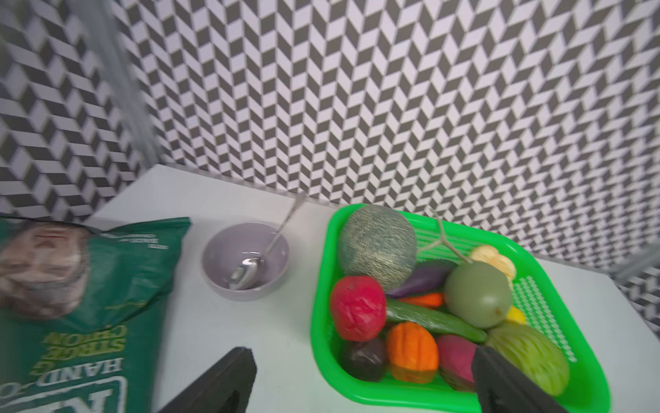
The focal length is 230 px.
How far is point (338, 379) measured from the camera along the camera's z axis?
0.767 feet

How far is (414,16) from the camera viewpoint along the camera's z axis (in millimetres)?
325

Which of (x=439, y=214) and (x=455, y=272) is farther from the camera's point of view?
(x=439, y=214)

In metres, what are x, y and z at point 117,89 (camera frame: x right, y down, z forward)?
(-0.386, -0.197, 0.406)

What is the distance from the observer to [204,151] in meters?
0.50

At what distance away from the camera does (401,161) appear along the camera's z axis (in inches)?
18.77

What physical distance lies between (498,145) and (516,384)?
18.89 inches

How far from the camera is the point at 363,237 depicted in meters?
0.32

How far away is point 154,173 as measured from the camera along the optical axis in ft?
1.69

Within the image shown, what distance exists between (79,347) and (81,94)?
0.35 metres

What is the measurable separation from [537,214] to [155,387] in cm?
74.2

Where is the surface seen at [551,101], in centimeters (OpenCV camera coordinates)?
(35.5, -16.7, 38.0)

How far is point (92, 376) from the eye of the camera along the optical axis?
23.4cm

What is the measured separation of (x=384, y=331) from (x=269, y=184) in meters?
0.38

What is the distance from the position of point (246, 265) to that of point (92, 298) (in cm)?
18.1

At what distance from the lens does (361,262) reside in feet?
1.04

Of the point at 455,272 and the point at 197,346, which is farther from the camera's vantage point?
the point at 455,272

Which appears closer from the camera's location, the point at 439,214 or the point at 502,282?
the point at 502,282

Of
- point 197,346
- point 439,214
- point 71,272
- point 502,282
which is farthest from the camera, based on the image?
point 439,214

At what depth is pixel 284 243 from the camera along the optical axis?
0.38 metres

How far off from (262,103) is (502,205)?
550 mm

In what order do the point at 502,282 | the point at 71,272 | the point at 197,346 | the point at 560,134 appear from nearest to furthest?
the point at 71,272 < the point at 197,346 < the point at 502,282 < the point at 560,134

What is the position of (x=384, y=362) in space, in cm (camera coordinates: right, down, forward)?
(5.8, 17.3, 27.9)
